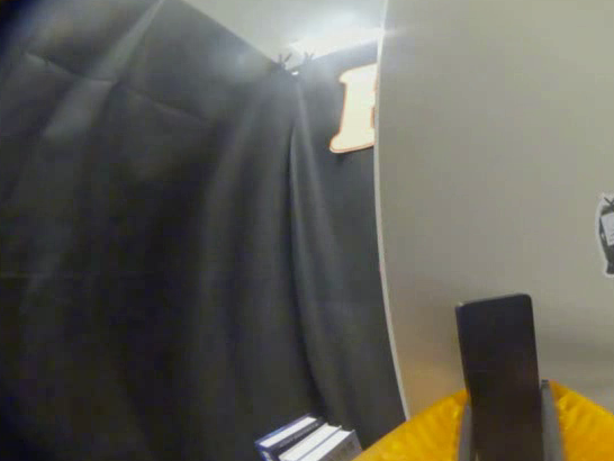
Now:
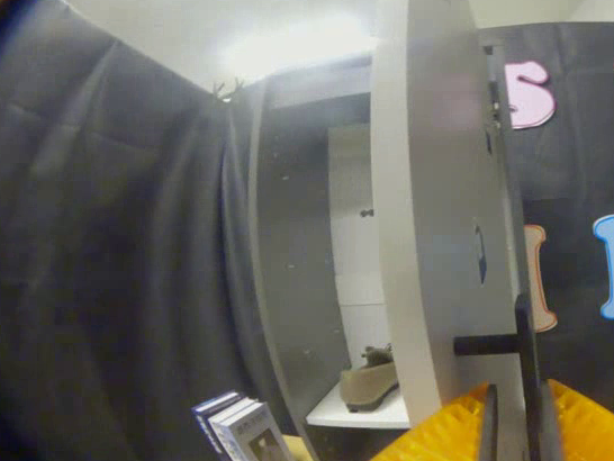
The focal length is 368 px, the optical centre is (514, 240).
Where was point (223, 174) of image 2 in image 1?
[292, 154]
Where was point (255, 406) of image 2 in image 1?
[340, 437]
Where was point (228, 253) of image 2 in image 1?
[300, 243]
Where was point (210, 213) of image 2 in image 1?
[278, 196]
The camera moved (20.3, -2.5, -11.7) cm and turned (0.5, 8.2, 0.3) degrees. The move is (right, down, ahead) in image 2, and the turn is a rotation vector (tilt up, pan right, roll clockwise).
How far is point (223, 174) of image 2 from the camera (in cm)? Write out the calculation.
Same point in image 1: (292, 154)
Lens distortion: too large to triangulate
Estimated depth ≈ 93.5 cm
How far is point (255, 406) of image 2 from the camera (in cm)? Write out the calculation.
Same point in image 1: (340, 437)
Lens distortion: too large to triangulate
Estimated depth ≈ 58.3 cm
